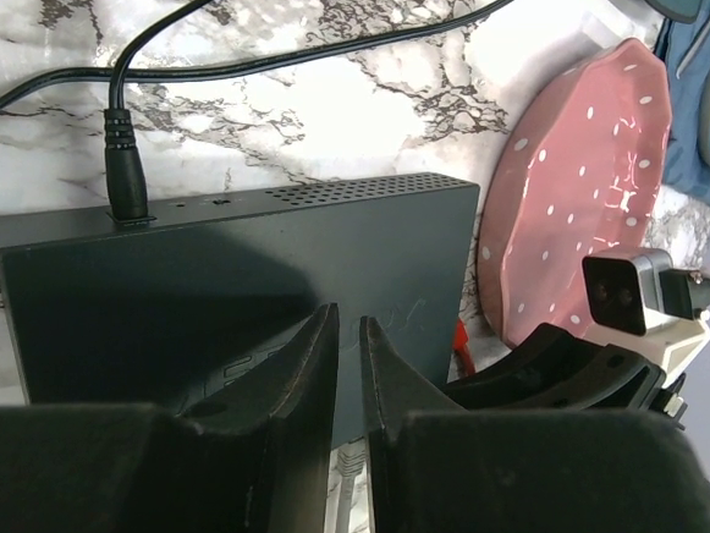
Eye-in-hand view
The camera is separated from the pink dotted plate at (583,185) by 28.9cm.
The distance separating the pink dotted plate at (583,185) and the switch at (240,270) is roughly 23.8cm.
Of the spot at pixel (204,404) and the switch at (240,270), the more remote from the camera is the switch at (240,270).
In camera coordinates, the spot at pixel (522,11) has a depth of 21.3cm.
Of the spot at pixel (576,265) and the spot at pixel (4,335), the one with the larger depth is the spot at pixel (576,265).
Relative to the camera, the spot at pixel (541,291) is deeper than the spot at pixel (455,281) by 9.9cm.
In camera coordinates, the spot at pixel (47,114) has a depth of 11.3cm.
